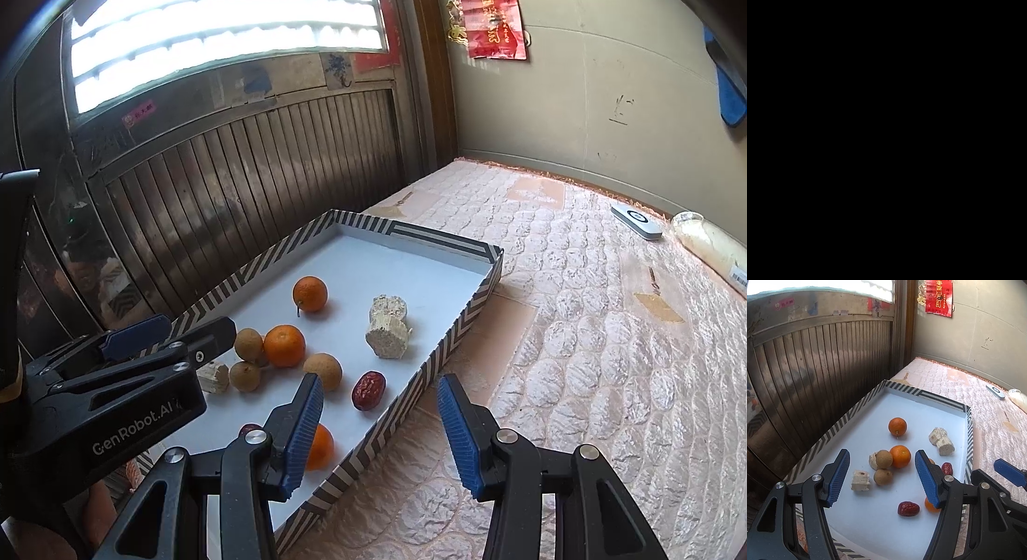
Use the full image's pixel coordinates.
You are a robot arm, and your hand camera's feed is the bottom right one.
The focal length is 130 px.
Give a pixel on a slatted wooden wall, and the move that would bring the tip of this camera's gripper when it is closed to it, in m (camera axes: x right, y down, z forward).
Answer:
(814, 377), offset (-0.167, -0.139, 0.143)

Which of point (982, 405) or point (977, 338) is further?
point (977, 338)

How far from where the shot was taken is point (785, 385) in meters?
0.204

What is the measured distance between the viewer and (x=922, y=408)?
0.989ft

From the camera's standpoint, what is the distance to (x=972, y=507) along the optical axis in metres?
0.060

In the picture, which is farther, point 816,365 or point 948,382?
point 948,382

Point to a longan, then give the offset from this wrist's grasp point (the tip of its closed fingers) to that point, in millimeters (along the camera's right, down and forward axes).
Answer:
(884, 459), offset (2, 16, 38)

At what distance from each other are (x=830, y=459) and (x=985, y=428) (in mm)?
349

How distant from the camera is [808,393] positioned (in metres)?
0.273

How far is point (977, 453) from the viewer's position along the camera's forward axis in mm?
213

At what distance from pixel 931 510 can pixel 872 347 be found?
53.1 cm

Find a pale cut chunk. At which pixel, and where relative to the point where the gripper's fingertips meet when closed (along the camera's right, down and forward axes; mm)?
(860,480), offset (-27, 39, 20)

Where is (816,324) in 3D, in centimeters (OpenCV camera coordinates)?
(-15.1, -21.0, 20.4)

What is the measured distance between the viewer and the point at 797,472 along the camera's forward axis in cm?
14.4

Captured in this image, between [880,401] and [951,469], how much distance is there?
0.713ft

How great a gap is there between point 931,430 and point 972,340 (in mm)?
725

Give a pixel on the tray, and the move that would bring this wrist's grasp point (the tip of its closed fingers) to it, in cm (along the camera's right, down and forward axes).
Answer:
[918,393], offset (8.0, -9.9, 17.7)

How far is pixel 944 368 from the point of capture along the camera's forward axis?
545mm

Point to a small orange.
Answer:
[930, 505]

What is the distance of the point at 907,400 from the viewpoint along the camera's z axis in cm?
32.4

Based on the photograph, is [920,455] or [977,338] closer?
[920,455]

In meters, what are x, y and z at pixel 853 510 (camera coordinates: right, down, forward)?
(-0.043, 0.120, 0.141)

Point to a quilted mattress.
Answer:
(1002,418)
